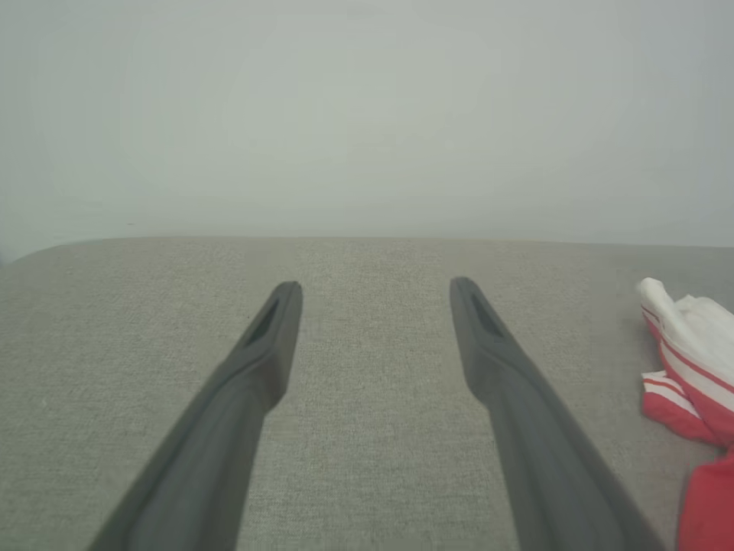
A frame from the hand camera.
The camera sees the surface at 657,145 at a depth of 0.58 m.
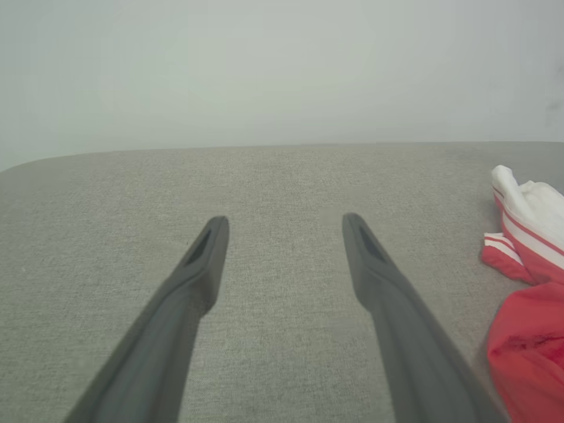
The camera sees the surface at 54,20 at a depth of 0.50 m.
